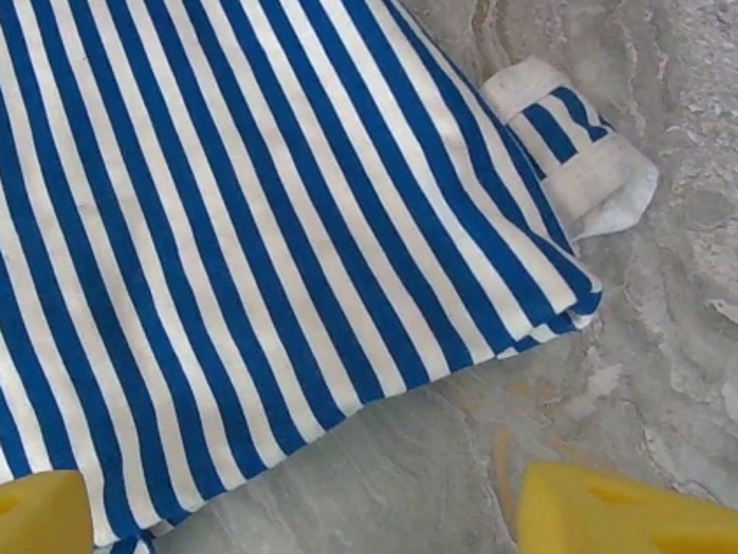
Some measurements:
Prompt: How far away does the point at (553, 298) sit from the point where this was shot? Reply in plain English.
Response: Relative to the camera, the point at (553, 298) sits at a depth of 6.2 in.

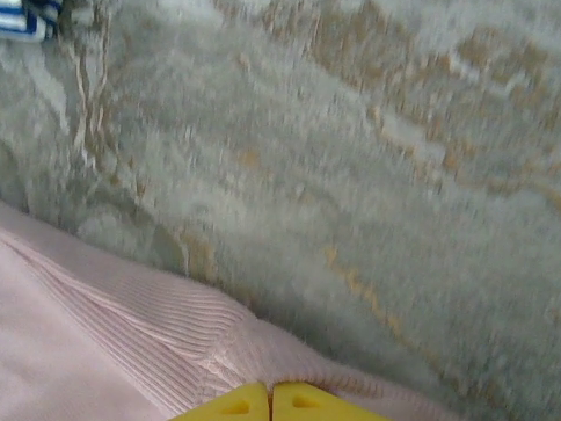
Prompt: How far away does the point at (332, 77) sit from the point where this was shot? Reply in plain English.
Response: Relative to the camera, the point at (332, 77) sits at a depth of 6.1 in.

